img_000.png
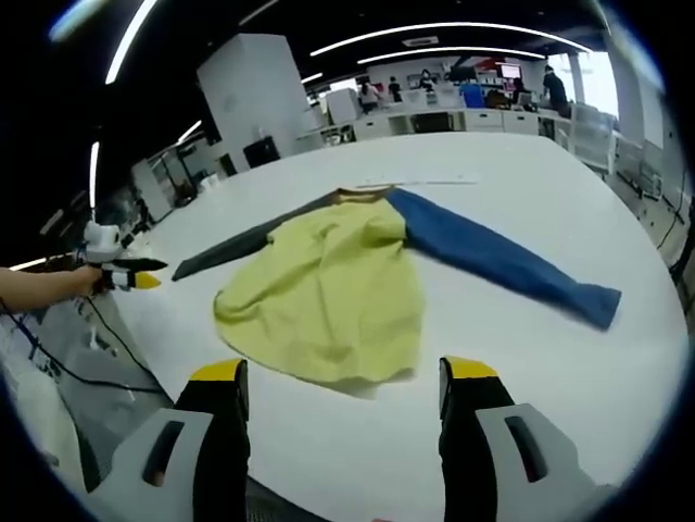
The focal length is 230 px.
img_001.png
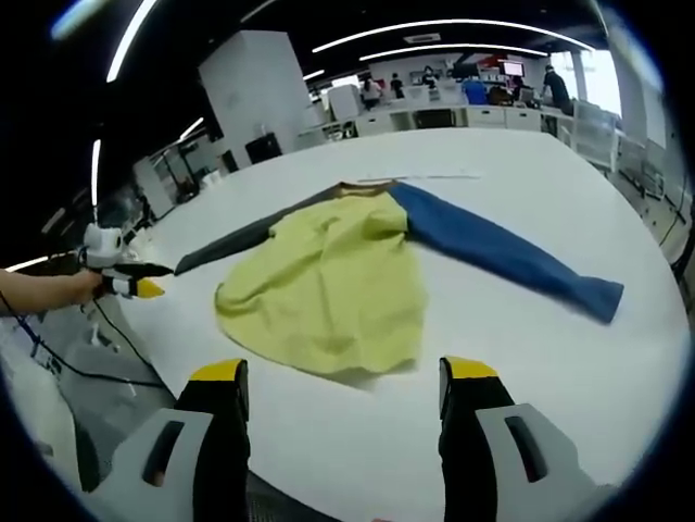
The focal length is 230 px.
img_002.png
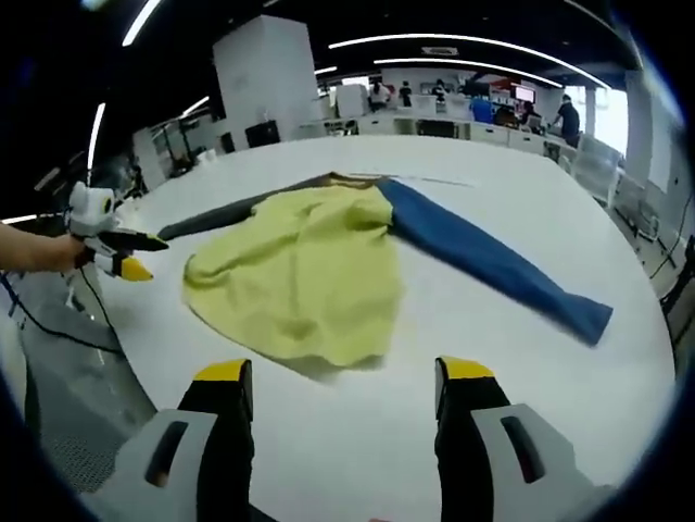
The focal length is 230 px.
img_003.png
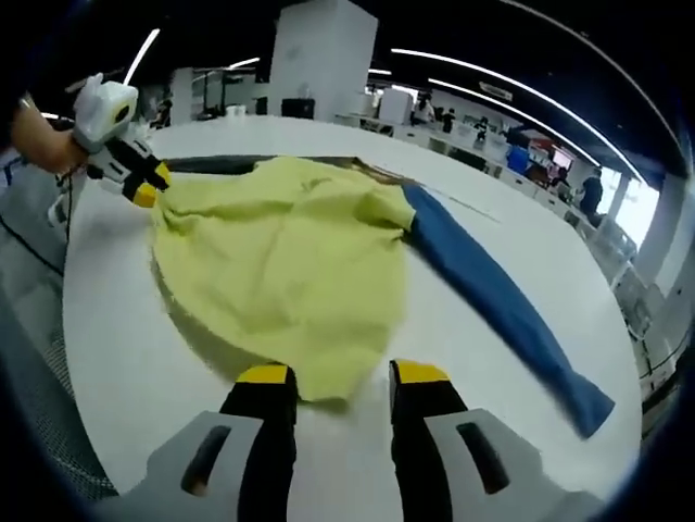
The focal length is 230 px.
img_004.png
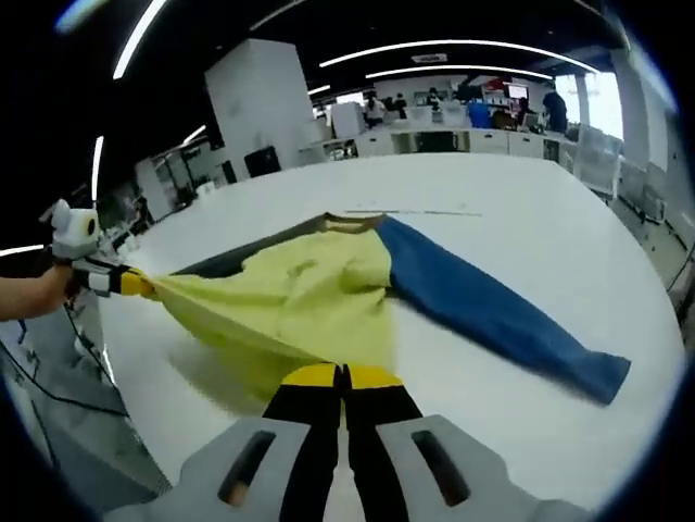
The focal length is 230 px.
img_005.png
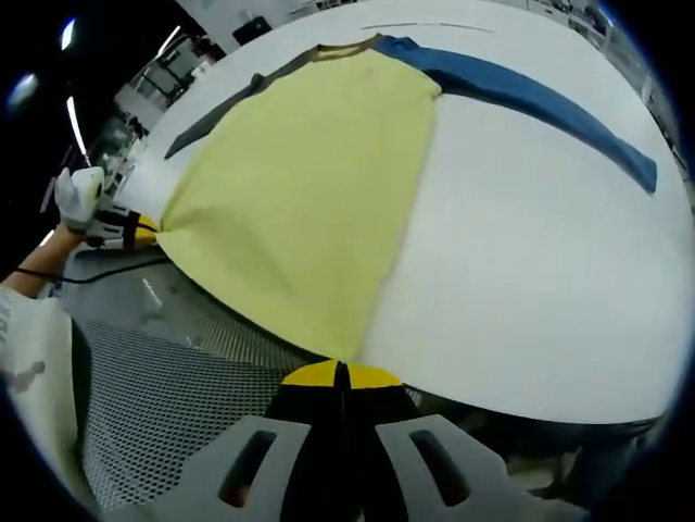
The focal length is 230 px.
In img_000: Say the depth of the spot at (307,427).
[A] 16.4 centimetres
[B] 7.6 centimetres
A
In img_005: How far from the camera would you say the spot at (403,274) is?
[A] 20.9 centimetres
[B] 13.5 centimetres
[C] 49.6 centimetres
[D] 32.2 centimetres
B
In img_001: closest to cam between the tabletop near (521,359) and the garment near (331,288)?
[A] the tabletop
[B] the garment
A
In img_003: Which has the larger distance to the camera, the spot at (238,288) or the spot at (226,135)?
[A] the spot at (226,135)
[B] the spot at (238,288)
A
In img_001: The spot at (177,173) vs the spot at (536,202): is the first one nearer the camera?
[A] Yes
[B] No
B
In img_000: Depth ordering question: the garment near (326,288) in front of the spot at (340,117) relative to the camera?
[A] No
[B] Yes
B
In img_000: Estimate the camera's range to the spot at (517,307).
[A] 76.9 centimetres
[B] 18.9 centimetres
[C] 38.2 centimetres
B
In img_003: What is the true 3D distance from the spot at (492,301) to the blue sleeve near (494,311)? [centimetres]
1.1 centimetres
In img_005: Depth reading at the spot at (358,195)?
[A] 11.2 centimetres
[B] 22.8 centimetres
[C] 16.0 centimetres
C
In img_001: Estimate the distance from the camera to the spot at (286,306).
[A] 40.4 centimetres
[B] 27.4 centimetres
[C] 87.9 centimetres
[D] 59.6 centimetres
B
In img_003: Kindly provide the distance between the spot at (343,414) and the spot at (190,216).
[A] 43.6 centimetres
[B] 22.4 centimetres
B
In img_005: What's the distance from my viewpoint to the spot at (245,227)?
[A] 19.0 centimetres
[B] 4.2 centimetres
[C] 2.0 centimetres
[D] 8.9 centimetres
A
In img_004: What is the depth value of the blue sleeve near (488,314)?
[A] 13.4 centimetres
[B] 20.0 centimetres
B
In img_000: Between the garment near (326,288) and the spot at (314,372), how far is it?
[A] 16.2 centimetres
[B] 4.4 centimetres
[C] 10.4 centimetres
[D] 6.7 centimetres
C
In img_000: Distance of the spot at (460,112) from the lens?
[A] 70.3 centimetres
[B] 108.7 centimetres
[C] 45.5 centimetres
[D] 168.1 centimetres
D
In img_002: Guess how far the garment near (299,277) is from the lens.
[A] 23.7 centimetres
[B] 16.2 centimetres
A
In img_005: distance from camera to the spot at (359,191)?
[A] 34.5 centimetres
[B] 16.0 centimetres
B
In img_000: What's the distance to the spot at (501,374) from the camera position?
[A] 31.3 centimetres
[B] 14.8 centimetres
B
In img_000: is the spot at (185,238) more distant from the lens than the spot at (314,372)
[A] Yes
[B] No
A
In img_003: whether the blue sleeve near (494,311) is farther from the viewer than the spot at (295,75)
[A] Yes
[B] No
B
